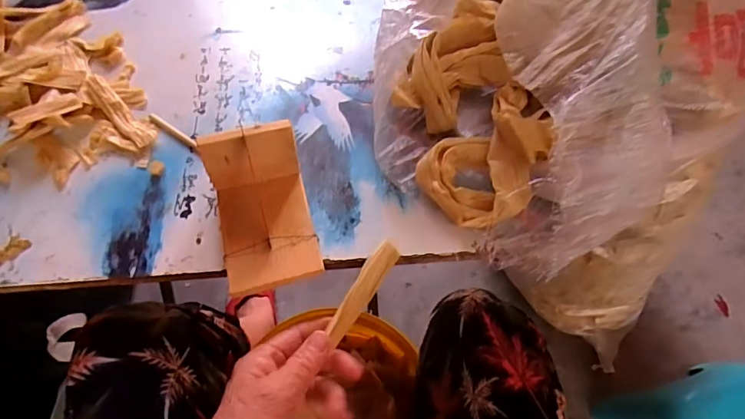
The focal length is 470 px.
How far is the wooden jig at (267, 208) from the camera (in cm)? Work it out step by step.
Edge pixels: (237, 128), (274, 288)
True span: about 12.9 cm
Span in pixels = sqrt((274 - 237)^2 + (288 - 128)^2) = 164 px
Distance from the camera = focal length * true span / span in pixels = 470 * 12.9 / 164 = 37.0 cm
